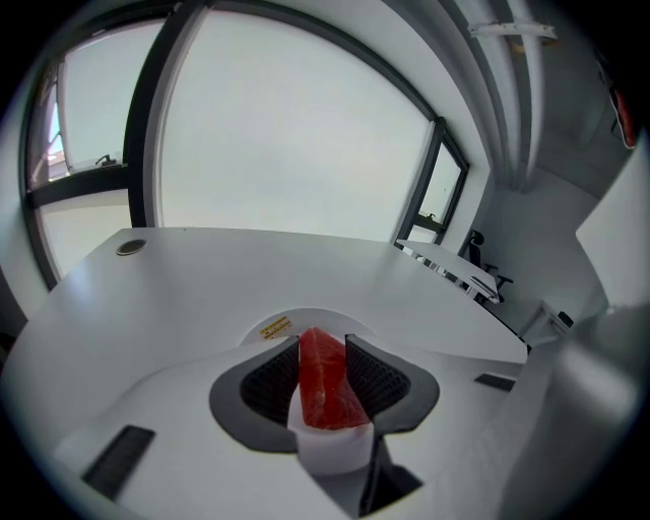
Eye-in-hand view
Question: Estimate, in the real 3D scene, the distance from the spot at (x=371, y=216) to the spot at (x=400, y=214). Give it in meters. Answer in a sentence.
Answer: The Euclidean distance from the spot at (x=371, y=216) to the spot at (x=400, y=214) measures 0.349 m.

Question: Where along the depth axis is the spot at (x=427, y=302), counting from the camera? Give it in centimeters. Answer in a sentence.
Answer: The spot at (x=427, y=302) appears at a camera distance of 30.3 cm.

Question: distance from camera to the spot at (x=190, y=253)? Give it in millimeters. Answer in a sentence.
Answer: The spot at (x=190, y=253) appears at a camera distance of 241 mm.

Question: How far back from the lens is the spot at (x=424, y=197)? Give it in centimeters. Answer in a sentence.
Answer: The spot at (x=424, y=197) sits 107.6 cm from the camera.

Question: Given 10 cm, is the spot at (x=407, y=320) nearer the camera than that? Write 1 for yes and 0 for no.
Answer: 0

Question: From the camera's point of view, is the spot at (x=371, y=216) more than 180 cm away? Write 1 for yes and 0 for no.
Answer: 0

